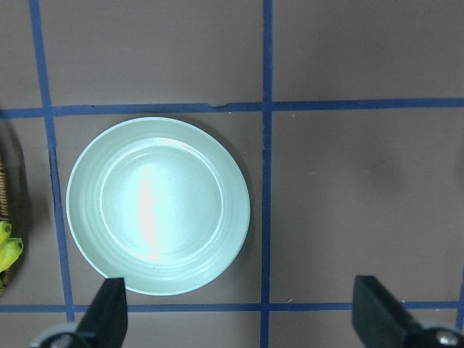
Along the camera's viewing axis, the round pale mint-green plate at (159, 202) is 0.425 metres out.
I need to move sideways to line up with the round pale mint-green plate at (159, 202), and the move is 0.076 metres to the left.
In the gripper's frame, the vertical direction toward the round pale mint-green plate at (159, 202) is down.
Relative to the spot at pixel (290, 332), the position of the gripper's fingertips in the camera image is higher.
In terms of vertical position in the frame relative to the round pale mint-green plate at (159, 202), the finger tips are further down.
